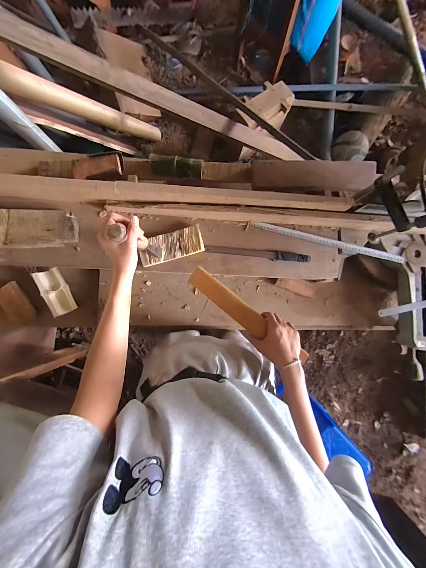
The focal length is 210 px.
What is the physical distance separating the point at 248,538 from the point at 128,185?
1.968 ft

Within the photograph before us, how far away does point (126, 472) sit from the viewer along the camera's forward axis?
18.7cm

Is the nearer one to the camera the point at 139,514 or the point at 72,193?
the point at 139,514

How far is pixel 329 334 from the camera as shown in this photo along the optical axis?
129.8 centimetres

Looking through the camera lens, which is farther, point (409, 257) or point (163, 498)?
point (409, 257)

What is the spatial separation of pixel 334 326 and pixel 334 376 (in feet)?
2.567

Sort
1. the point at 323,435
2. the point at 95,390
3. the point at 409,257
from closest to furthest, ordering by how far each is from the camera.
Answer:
the point at 95,390
the point at 409,257
the point at 323,435

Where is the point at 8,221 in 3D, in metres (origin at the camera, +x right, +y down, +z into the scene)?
(-0.532, -0.162, 0.538)

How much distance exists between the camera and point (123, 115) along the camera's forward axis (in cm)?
106.8

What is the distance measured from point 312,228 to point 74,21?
188.4 cm

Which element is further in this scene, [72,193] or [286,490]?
[72,193]

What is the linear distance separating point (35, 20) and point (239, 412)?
2.257 meters

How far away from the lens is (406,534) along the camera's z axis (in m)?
0.987

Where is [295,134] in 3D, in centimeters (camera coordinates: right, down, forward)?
(53.2, -96.7, 133.8)

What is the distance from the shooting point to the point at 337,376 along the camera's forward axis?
4.249ft

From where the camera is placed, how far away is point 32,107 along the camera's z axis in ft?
2.702

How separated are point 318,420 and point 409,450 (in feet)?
3.316

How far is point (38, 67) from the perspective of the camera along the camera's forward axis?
1.013 meters

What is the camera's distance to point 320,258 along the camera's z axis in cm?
61.0

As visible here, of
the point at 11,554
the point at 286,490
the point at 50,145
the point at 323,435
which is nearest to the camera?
the point at 11,554

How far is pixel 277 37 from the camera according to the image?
1.279 metres

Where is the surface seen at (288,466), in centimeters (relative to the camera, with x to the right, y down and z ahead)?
(7.4, 18.0, 20.4)

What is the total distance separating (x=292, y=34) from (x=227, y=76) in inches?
17.50
